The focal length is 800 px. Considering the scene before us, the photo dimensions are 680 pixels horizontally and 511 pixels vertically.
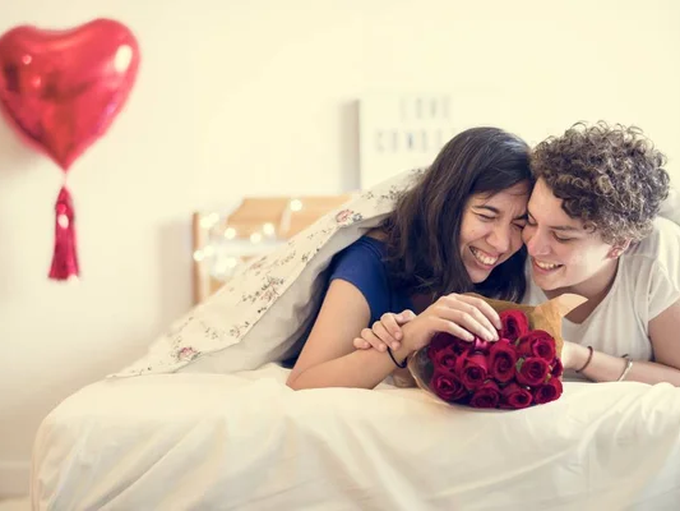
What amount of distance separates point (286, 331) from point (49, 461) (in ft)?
2.01

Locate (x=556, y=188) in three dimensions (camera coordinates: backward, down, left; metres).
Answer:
(-1.47, -0.12, -0.40)

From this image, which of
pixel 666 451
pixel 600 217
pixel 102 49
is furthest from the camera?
pixel 102 49

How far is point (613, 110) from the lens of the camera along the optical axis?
269cm

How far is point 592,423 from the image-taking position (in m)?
1.21

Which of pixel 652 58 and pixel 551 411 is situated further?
pixel 652 58

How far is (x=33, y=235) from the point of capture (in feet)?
8.87

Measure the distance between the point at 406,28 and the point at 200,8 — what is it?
699mm

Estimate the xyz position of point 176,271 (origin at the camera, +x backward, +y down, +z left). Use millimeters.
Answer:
(-2723, 55, 559)

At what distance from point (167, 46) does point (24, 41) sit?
0.45m

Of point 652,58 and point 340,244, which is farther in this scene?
point 652,58

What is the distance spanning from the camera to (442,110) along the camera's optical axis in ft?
8.72

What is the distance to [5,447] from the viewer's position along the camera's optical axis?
9.02ft

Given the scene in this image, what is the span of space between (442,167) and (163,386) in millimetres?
710

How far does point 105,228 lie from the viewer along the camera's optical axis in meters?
2.72

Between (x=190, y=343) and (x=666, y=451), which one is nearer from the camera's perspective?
(x=666, y=451)

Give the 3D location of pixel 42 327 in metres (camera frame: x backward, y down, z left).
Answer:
(-2.74, 0.25, 1.03)

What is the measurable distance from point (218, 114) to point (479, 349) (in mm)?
1744

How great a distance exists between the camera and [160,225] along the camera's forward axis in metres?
2.71

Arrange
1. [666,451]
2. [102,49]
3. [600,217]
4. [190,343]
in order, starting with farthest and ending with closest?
1. [102,49]
2. [190,343]
3. [600,217]
4. [666,451]

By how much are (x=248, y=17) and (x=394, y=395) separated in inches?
70.4

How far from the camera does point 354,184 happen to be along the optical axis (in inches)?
107

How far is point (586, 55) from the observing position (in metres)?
2.68
